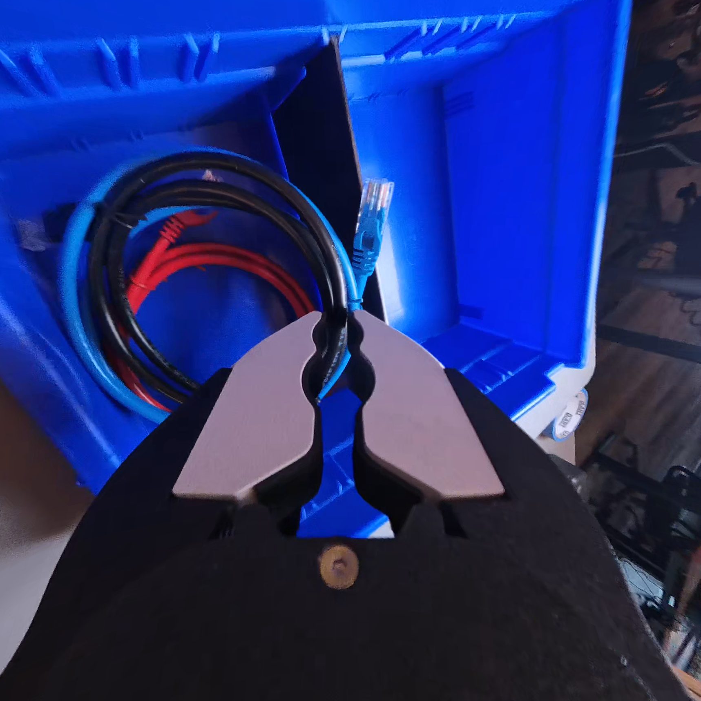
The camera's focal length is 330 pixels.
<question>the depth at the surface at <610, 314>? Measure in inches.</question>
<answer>~85.3 inches</answer>
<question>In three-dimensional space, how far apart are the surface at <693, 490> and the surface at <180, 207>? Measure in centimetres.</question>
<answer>~379.2 centimetres</answer>
